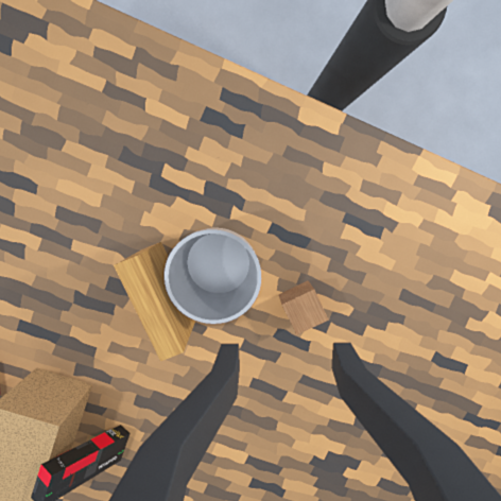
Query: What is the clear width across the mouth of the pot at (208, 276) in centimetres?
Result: 9.8 centimeters
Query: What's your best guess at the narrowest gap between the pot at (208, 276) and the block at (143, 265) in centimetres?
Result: 0.7 centimeters
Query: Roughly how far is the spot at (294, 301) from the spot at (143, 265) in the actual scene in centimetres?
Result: 18.7 centimeters
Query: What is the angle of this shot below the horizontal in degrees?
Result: 81 degrees
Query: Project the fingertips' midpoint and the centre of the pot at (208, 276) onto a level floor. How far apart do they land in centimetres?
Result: 5.7 centimeters
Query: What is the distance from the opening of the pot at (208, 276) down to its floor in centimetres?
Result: 8.0 centimeters
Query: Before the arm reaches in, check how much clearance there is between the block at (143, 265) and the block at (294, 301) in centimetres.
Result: 11.8 centimeters
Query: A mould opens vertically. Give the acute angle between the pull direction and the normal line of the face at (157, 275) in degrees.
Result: 90 degrees
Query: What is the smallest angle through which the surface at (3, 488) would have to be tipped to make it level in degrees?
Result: 0 degrees
